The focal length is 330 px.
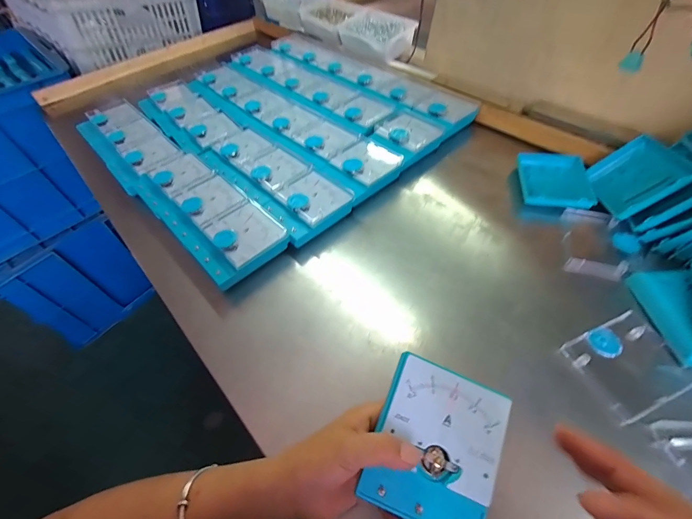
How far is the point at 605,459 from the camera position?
151mm

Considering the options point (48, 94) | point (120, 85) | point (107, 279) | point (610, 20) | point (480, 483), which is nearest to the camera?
point (480, 483)

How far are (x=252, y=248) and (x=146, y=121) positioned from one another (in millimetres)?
452

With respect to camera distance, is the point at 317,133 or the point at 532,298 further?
the point at 317,133

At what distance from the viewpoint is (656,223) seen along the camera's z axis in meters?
0.42

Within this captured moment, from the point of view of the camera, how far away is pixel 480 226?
48.5 centimetres

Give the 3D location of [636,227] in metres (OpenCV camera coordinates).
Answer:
(0.391, -0.043, 0.441)

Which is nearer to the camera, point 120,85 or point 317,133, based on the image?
point 317,133

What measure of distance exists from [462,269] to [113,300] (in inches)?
52.84

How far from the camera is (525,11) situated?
553mm

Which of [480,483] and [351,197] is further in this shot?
[351,197]

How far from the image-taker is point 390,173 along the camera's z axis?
52.3cm

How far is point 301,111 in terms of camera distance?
637 millimetres

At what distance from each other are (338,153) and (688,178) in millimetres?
469

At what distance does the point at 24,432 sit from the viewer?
1.46 m

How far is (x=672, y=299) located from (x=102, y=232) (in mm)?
1445

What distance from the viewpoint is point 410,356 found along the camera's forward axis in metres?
0.28

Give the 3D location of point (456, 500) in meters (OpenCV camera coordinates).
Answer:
(0.083, 0.181, 0.247)

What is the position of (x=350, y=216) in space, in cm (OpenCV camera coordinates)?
(0.8, -6.7, 51.5)

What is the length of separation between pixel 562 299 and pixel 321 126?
478mm

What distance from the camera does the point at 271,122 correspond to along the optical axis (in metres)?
0.63

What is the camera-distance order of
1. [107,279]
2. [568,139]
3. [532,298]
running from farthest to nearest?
[107,279]
[568,139]
[532,298]

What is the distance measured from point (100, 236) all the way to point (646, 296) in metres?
1.43
